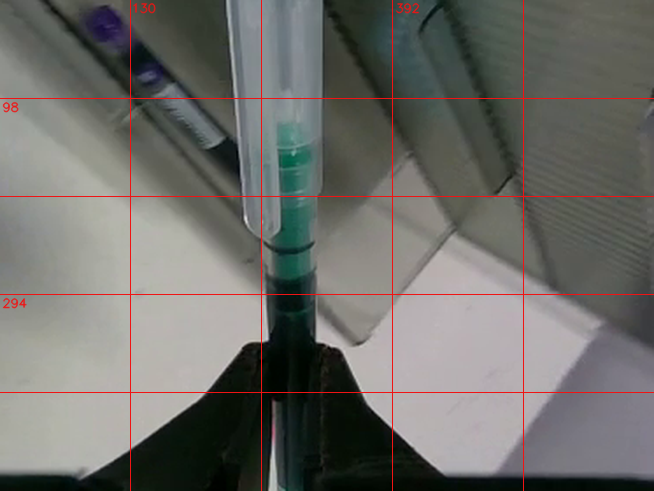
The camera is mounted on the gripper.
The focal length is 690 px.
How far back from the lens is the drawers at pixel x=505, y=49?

~14 centimeters.

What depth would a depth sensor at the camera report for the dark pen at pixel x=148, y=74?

~23 centimeters.

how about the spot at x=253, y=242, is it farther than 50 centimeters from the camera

No.

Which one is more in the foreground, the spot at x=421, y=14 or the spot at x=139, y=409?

The spot at x=421, y=14.

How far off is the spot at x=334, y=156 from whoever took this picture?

~31 centimeters.

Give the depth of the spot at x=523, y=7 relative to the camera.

~13 centimeters.

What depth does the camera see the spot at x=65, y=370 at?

~26 centimeters.

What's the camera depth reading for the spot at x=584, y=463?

~68 centimeters.

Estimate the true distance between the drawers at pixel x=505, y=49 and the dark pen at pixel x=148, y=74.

~13 centimeters.

